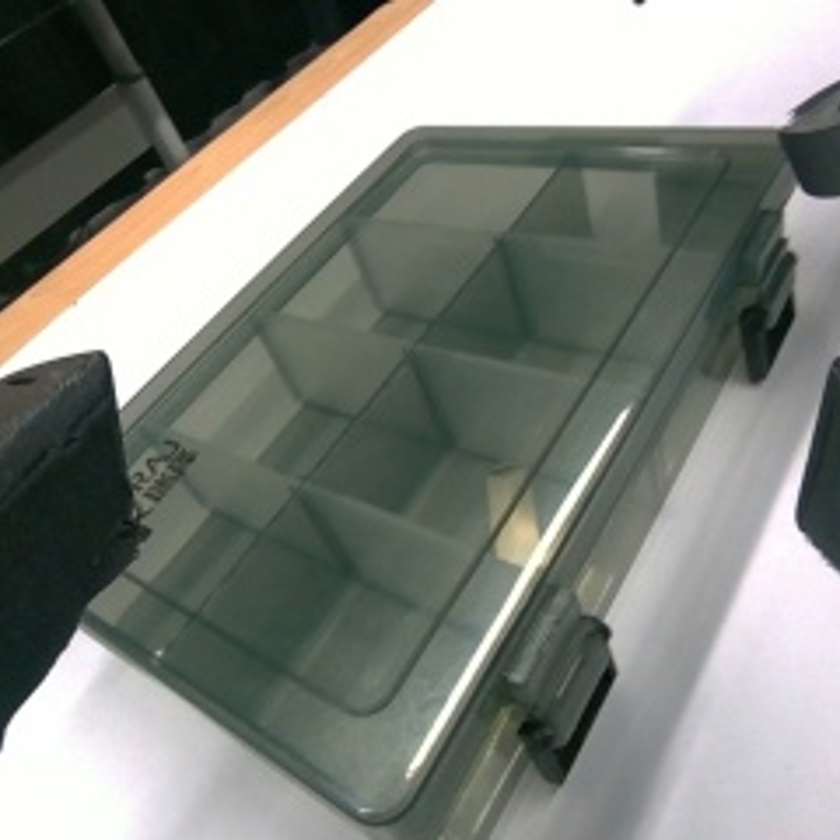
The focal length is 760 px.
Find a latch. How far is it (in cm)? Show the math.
Position in the image: (561, 673)
Edge pixels: (526, 744), (590, 616)
Span in pixels = √((590 − 526)² + (744 − 616)²) = 143 px
Real span ≈ 2.6 cm
Distance from the camera = focal length × real span / span in pixels = 760 × 2.6 / 143 = 13.8 cm
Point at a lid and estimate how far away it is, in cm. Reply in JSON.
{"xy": [376, 432], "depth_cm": 19.5}
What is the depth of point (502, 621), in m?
0.133
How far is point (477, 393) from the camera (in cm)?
19.3
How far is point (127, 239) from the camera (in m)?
0.453
